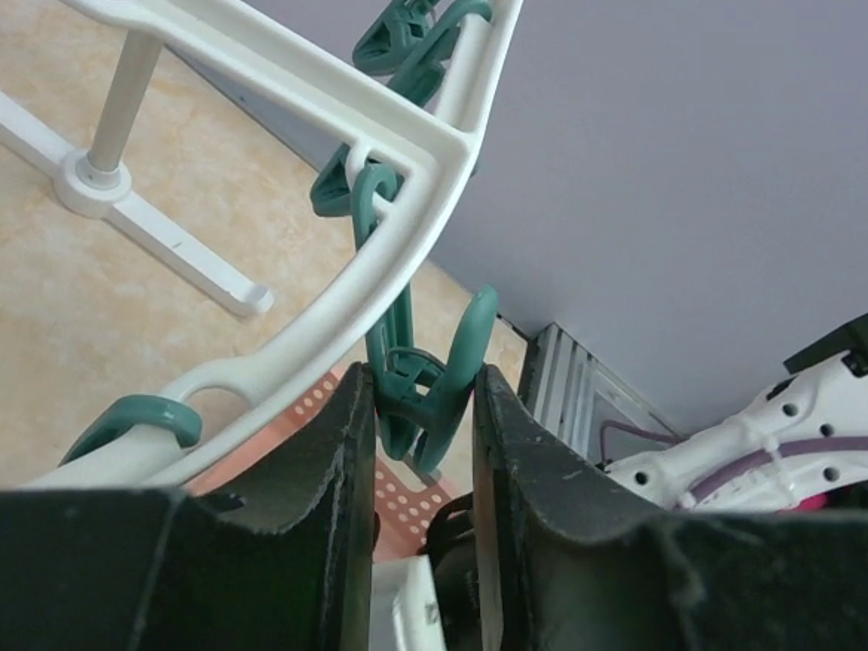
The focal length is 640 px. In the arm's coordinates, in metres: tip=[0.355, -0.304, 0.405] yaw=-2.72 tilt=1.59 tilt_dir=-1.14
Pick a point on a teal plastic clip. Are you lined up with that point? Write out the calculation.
Teal plastic clip: pixel (445, 379)
Spot straight below the gripper: (425, 377)
Offset right in the picture ≈ -0.005 m (measured in the arm's xy plane; from this camera angle, the point appears right of the landing spot)
Offset up in the picture ≈ -0.010 m
Picture right, in the arm's axes = (cos(yaw), sin(yaw)) = (cos(-2.72), sin(-2.72)) = (-0.912, -0.409)
Picture up, in the arm's axes = (-sin(yaw), cos(yaw)) = (0.409, -0.912)
Move = offset right × picture right + offset up × picture up = -0.005 × (-0.912, -0.409) + (-0.010) × (0.409, -0.912) = (0.000, 0.011) m
New position = tip + move = (0.355, -0.304) + (0.000, 0.011) = (0.355, -0.293) m
Distance to move = √(0.000² + 0.011²) = 0.011 m
Lined up (within 0.02 m)? 0.011 < 0.02, so yes
